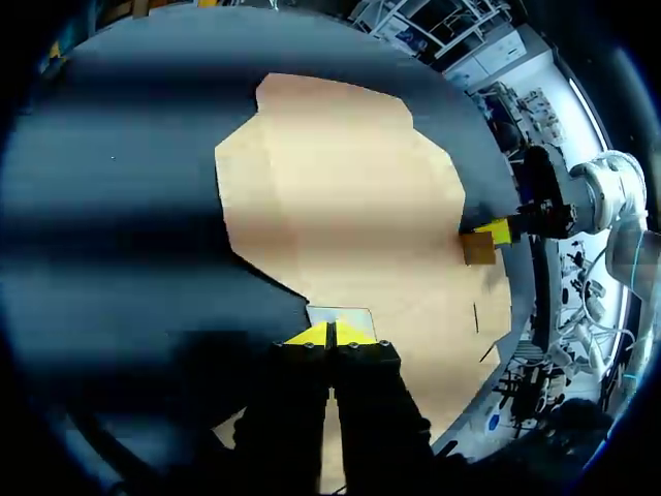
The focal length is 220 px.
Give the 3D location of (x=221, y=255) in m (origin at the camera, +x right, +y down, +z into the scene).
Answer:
(-0.061, 0.007, 0.108)

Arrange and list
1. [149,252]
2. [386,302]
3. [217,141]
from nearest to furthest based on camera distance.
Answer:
[149,252], [217,141], [386,302]

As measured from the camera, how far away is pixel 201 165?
0.111 meters

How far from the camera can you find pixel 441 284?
0.607 feet

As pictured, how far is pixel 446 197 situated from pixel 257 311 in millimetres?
218

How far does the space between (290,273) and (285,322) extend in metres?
0.029

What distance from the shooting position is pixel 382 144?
0.184m

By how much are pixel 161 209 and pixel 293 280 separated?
89 millimetres

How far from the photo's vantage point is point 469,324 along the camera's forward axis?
0.658ft

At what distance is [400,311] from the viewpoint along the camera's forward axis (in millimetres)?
155

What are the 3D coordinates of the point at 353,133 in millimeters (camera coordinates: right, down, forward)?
(18, -93, 170)

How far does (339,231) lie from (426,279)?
92 millimetres

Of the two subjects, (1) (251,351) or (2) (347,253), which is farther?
(2) (347,253)

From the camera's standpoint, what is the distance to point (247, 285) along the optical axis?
0.367ft

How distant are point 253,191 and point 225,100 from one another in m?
0.084

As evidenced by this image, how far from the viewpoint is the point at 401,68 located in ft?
0.898

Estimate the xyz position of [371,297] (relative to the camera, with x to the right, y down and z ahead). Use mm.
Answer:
(27, 38, 145)

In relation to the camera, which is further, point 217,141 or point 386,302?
point 386,302

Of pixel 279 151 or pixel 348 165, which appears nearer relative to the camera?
pixel 279 151

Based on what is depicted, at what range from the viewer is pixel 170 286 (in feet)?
0.300

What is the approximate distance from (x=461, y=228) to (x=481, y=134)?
0.379 meters

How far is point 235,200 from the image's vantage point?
0.114 meters

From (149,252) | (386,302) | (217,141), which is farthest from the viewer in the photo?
(386,302)
